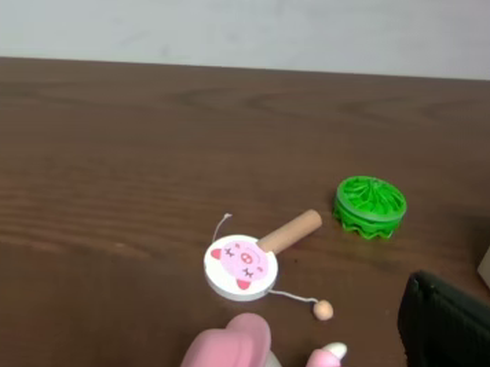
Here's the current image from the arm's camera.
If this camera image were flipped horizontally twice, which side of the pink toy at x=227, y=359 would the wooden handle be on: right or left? right
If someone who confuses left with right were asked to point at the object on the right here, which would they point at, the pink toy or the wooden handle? the pink toy
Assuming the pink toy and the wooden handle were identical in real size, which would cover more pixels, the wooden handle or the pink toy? the pink toy
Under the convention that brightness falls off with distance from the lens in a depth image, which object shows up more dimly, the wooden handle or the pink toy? the wooden handle
